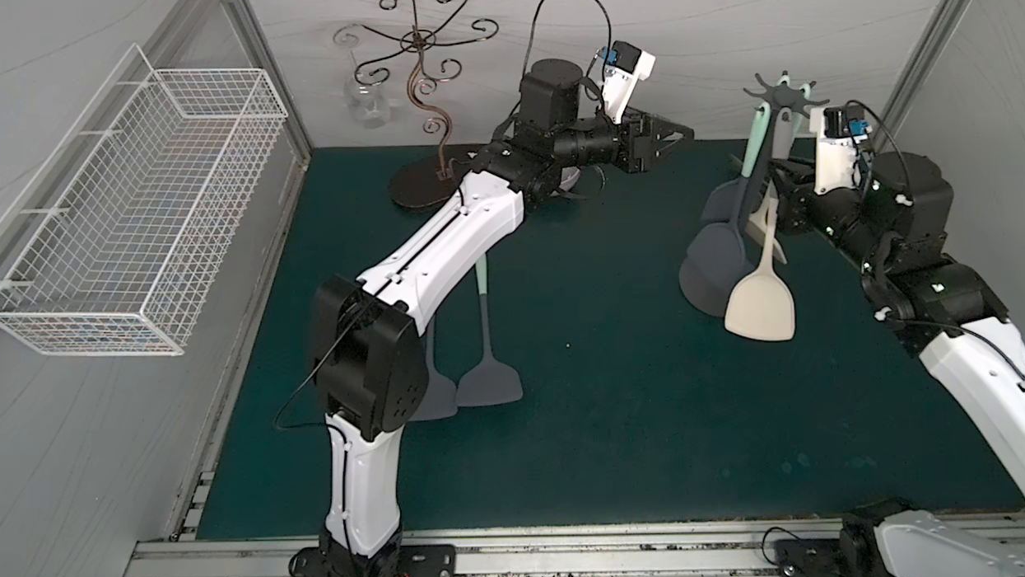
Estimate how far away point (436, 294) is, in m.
0.543
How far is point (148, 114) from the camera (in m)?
0.763
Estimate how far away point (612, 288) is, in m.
1.025
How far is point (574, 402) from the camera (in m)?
0.897
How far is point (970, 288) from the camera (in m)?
0.520
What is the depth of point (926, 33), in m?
1.061
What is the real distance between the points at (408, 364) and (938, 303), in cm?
45.1
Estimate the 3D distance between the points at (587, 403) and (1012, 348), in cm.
55.8
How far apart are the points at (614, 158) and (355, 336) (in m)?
0.353
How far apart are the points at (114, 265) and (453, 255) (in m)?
0.422
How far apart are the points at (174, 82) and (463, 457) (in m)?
0.635
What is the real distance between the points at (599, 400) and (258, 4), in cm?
85.1
